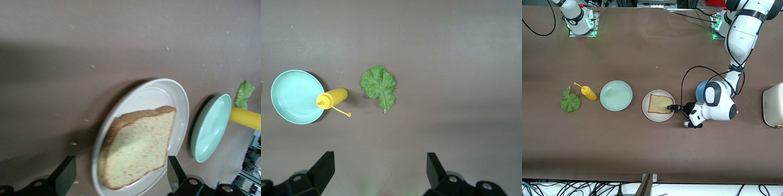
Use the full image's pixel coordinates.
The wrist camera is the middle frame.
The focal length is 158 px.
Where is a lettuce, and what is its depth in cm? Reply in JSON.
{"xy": [379, 86], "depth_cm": 55.8}
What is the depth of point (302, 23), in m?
0.534
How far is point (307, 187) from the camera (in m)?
0.097
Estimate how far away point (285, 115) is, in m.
0.580
